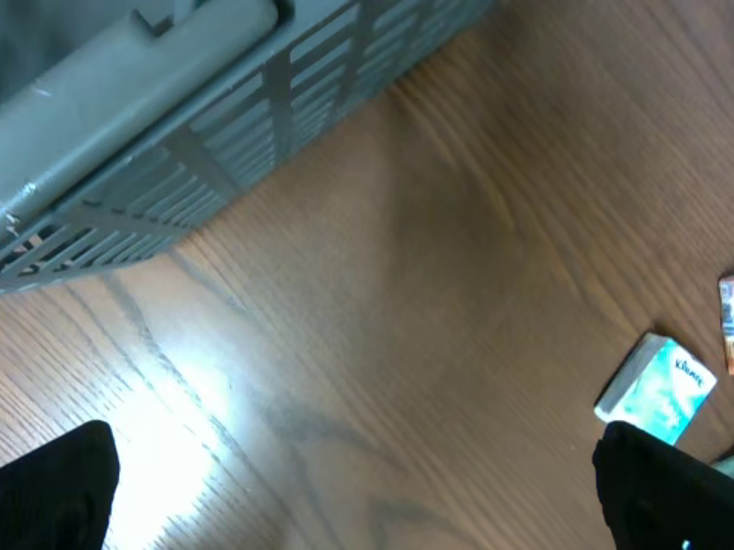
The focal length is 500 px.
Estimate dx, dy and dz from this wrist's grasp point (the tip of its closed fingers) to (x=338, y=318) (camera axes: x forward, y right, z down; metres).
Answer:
(0.262, -0.017, -0.003)

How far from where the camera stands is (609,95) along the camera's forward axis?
38.4 cm

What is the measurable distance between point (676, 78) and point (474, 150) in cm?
17.4

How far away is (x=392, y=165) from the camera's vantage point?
14.31 inches

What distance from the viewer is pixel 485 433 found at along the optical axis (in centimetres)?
36.8

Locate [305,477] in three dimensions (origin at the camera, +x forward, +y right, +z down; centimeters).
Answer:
(35.2, -4.5, 14.5)

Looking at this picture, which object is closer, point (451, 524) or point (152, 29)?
point (152, 29)

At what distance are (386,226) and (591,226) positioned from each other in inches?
6.18

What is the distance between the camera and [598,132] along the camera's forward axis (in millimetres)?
382

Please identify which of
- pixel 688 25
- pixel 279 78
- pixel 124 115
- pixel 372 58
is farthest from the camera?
pixel 688 25

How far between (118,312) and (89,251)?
17.4cm

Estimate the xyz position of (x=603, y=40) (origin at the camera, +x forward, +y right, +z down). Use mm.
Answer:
(384, 181, -180)

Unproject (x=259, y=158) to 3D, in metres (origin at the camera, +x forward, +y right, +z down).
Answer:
(0.254, -0.056, -0.060)

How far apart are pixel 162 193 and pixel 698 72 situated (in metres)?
0.42

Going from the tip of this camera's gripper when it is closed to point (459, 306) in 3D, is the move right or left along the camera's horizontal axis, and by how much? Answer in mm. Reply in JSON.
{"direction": "right", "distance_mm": 71}

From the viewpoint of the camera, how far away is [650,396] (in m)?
0.35

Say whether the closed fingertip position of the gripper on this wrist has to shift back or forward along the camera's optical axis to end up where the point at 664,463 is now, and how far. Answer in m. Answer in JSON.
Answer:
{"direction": "back", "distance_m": 0.020}

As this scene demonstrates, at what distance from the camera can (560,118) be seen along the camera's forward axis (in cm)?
37.9

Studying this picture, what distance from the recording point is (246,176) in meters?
0.28

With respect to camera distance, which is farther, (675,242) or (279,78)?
(675,242)

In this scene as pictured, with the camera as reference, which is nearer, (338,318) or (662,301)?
(338,318)

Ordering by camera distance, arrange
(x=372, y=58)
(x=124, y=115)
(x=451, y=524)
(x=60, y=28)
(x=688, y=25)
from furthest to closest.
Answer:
1. (x=688, y=25)
2. (x=451, y=524)
3. (x=60, y=28)
4. (x=372, y=58)
5. (x=124, y=115)

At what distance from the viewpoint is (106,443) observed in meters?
0.09

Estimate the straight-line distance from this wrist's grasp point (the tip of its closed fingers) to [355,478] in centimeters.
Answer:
28.5

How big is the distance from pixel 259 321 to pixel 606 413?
25.9cm

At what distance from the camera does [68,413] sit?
1.099 feet

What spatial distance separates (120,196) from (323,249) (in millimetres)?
212
